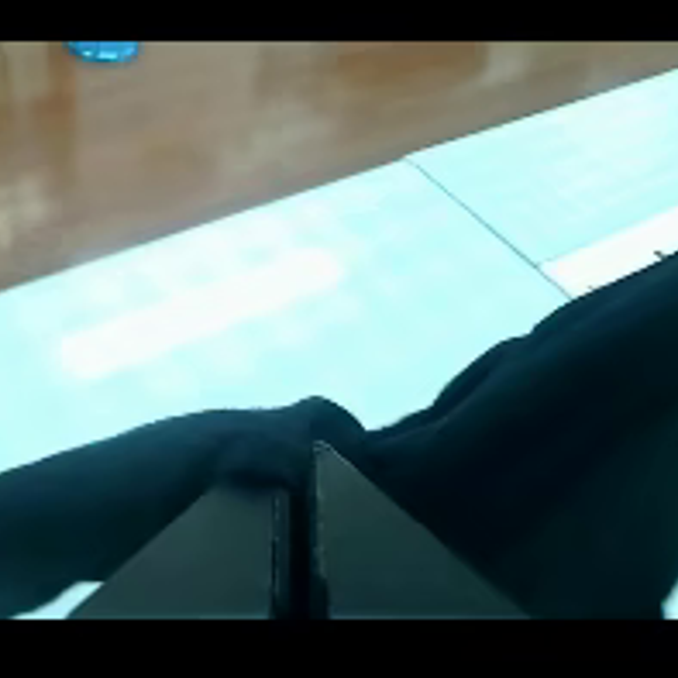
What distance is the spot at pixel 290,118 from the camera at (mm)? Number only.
1103
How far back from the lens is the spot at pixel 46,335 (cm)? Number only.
81.1
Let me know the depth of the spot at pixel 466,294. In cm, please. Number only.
98.6
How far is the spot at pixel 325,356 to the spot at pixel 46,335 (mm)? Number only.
284
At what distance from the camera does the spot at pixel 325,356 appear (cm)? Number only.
87.9
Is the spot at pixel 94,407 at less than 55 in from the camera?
yes
